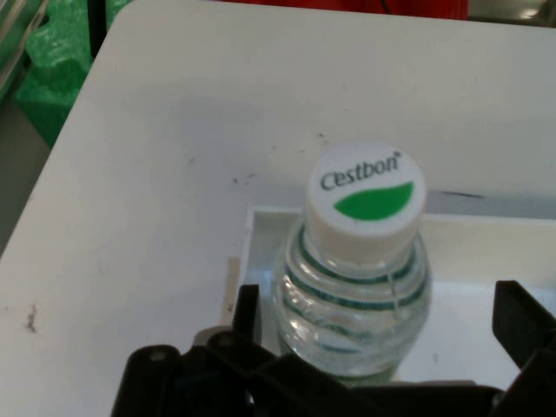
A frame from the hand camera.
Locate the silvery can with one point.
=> I can't spot any silvery can.
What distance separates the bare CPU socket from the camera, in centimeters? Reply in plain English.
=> I'd need a view that shows the bare CPU socket, and this one doesn't.
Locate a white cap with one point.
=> (367, 195)
